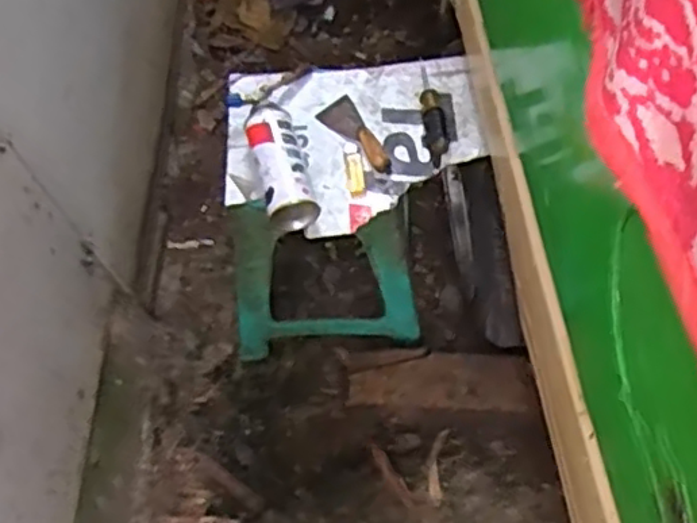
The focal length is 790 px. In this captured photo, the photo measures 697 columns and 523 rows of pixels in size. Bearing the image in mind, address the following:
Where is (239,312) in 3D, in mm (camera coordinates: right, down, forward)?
(-170, 79, 1278)

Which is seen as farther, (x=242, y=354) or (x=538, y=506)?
(x=242, y=354)

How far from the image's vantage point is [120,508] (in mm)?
1278

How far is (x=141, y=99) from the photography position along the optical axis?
1.388 m

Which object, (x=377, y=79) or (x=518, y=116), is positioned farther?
(x=377, y=79)

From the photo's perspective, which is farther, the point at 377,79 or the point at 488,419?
the point at 488,419

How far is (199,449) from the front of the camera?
1.440m

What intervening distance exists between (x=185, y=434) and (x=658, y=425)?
3.365ft

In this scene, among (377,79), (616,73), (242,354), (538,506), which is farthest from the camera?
(242,354)

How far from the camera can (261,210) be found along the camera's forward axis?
3.495 feet

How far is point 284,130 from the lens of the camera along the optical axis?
1.052 meters

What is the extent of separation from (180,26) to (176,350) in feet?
2.275

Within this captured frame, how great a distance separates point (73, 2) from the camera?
1208 millimetres

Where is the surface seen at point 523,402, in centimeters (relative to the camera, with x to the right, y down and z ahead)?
(29.4, 23.4, 132.5)

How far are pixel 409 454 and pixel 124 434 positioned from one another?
0.470 m

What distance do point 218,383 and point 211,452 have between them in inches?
4.66

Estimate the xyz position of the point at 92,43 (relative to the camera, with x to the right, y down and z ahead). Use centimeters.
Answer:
(-39.6, -33.9, 123.5)

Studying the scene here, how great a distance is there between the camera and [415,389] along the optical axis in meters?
1.339

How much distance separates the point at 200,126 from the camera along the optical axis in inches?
63.81

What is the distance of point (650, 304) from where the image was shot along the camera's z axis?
20.58 inches

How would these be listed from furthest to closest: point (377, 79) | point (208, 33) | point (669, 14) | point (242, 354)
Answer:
1. point (208, 33)
2. point (242, 354)
3. point (377, 79)
4. point (669, 14)

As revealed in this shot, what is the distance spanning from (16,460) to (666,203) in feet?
2.703

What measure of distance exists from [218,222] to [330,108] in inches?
21.28
